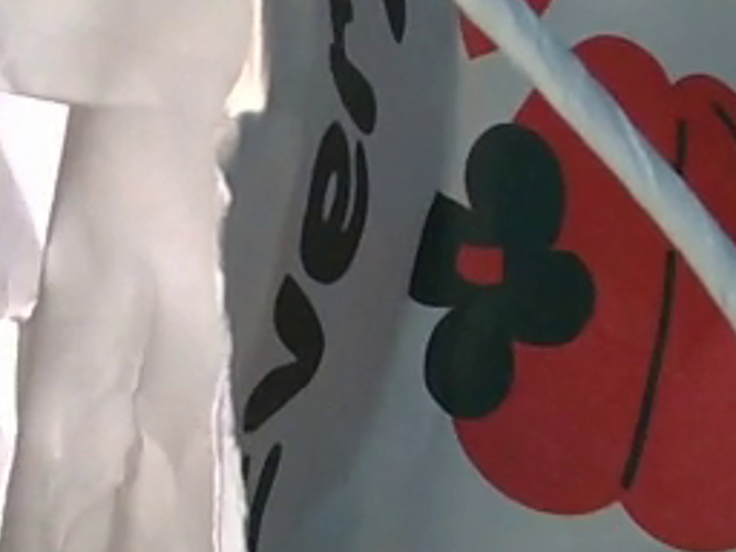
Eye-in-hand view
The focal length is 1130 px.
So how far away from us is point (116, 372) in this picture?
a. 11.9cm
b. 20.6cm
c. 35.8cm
b
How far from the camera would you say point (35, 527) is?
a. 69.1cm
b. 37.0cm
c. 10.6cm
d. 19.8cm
d
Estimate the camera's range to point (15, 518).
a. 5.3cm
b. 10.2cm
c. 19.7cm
c
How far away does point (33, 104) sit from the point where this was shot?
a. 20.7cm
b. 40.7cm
a
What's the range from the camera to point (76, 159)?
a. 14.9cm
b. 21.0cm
b
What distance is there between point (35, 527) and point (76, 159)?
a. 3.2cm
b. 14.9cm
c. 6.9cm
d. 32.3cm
c
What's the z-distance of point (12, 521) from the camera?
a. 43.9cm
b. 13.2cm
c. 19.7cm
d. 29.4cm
c
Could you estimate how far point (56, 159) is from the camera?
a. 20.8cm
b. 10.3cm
a
